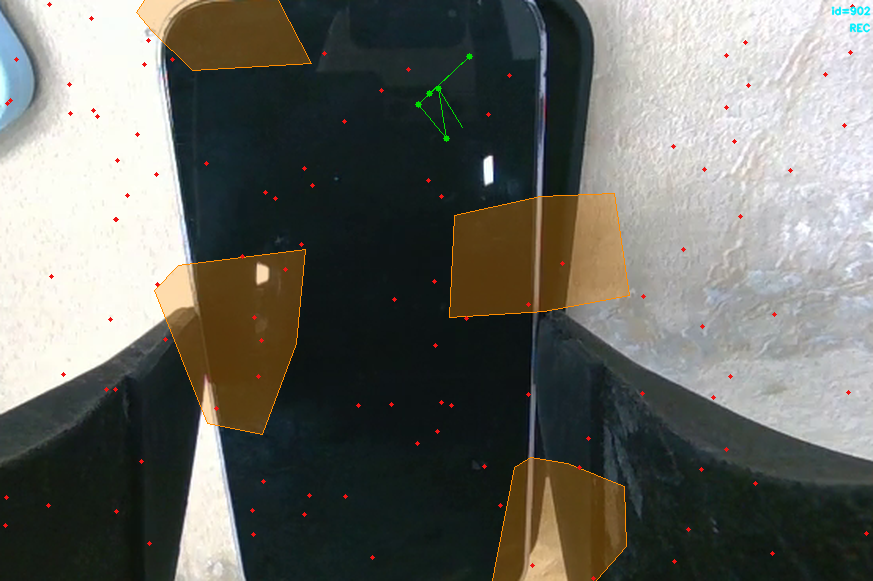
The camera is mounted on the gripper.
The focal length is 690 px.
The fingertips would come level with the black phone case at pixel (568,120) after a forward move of 2.9 cm.
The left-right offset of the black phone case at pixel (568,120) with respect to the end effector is 4.1 cm right.
